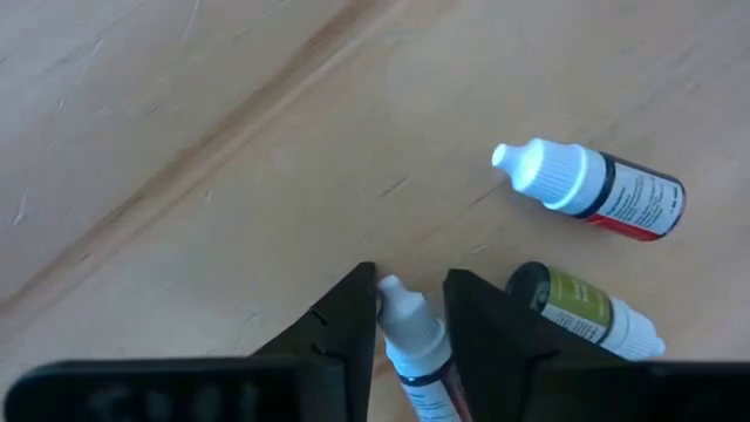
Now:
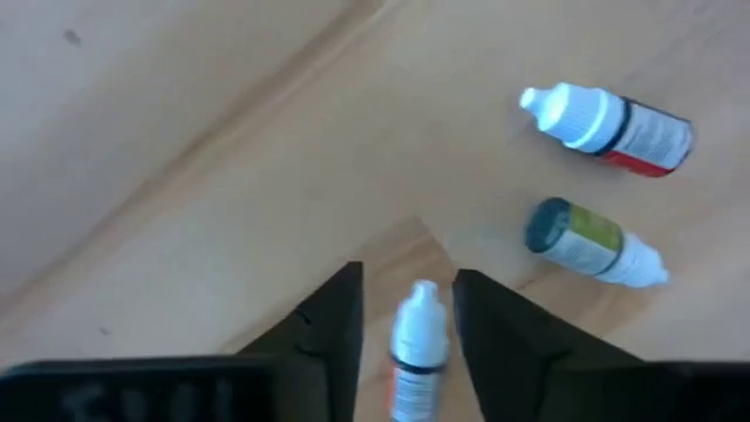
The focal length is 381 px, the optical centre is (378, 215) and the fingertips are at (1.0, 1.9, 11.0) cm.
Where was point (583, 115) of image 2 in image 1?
[561, 175]
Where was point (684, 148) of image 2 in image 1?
[676, 211]
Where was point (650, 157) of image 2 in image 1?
[639, 221]
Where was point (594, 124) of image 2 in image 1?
[575, 185]
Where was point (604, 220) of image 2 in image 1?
[588, 286]
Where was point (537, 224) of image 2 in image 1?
[516, 292]
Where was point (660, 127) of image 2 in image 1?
[648, 188]
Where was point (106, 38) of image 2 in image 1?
out of view
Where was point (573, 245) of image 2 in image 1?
[558, 318]
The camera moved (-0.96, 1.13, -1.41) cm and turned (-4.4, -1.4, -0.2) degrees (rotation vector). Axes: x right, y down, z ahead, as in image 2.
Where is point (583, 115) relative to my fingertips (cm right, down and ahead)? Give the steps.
In image 1: (561, 175)
Lens distortion: small
Without the rotation = (561, 175) rotated by (4.4, 1.4, 0.2) degrees = (575, 145)
Disparity in y = 145 - 115 = 30 px
Pixels from centre = 145 - 215 = -70 px
Depth = (focal length * move down - pixels from centre * move ahead) / disparity = (381 * 1.13 - (-70) * (-1.41)) / 30 = (430.53 - 98.7) / 30 = 331.83 / 30 = 11.1 cm
Right of the camera = (x - centre x) * depth / focal length = (583 - 378) * 11.1 / 381 = 6.0 cm
Down from the camera = (y - centre y) * depth / focal length = (115 - 215) * 11.1 / 381 = -2.9 cm
From the fingertips = (right, down, depth) - fingertips = (6.0, -2.9, 11.1) - (1.0, 1.9, 11.0) = (5.0, -4.8, 0.1) cm
Is that point where the fingertips would close? no
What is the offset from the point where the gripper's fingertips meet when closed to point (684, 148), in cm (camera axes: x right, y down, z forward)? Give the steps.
In image 1: (676, 211)
Lens distortion: small
Without the rotation = (676, 211) rotated by (4.4, 1.4, 0.2) degrees = (693, 182)
Disparity in y = 182 - 148 = 34 px
Pixels from centre = 182 - 215 = -33 px
Depth = (focal length * move down - pixels from centre * move ahead) / disparity = (381 * 1.13 - (-33) * (-1.41)) / 34 = (430.53 - 46.53) / 34 = 384 / 34 = 11.3 cm
Right of the camera = (x - centre x) * depth / focal length = (684 - 378) * 11.3 / 381 = 9.1 cm
Down from the camera = (y - centre y) * depth / focal length = (148 - 215) * 11.3 / 381 = -2.0 cm
From the fingertips = (right, down, depth) - fingertips = (9.1, -2.0, 11.3) - (1.0, 1.9, 11.0) = (8.1, -3.9, 0.3) cm
Is that point where the fingertips would close? no
